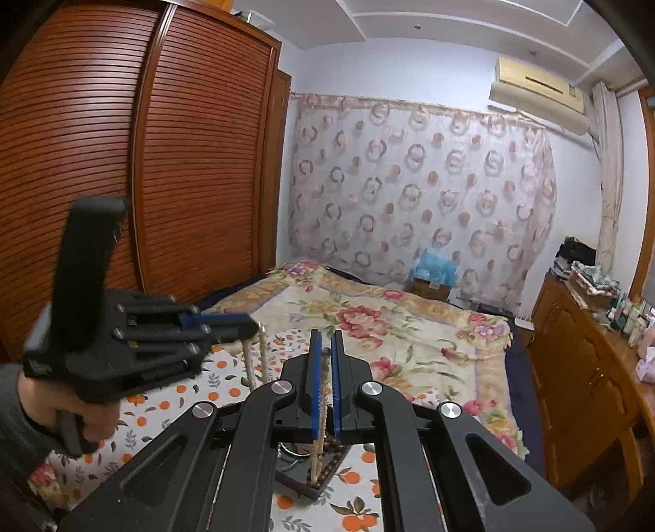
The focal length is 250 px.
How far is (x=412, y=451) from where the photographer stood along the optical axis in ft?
0.17

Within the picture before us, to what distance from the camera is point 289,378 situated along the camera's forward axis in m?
0.09

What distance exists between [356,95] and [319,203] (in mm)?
1056

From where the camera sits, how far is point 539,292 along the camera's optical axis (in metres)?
1.55

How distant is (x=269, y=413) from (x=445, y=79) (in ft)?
7.60

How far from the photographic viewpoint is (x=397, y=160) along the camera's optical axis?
1808 mm

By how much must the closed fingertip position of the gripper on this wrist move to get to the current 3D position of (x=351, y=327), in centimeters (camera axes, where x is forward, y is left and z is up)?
(97.3, -10.8, -19.3)

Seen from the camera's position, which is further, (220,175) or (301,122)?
(301,122)

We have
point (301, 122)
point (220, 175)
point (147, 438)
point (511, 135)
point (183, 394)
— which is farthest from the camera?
point (301, 122)

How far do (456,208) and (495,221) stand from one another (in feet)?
1.09

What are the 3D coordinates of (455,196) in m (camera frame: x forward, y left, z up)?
(1.714, -1.000, 0.619)

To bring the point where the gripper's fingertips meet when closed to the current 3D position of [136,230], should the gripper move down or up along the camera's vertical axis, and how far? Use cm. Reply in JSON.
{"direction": "up", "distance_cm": 20.3}

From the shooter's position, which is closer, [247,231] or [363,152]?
[247,231]

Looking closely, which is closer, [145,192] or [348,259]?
[145,192]

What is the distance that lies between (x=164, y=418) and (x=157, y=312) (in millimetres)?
295

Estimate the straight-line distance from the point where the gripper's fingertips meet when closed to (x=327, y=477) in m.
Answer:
0.23

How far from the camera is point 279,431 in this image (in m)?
0.07

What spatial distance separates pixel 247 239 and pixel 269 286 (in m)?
0.30

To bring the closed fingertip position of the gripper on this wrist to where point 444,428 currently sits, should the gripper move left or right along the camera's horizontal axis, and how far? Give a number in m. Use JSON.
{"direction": "right", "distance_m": 0.033}

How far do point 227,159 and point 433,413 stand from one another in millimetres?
1241

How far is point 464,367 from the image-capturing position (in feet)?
2.88

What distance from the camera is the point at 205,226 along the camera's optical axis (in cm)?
104.0

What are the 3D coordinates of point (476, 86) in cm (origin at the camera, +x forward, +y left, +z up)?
(129.9, -119.4, 151.0)

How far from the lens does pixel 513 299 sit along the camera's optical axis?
1657 millimetres

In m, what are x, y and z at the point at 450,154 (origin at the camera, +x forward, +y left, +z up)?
(1.612, -0.955, 0.933)

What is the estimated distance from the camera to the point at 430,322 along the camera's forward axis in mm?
1189

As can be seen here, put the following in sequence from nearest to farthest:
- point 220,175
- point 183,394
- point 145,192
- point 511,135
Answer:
point 183,394 → point 145,192 → point 220,175 → point 511,135
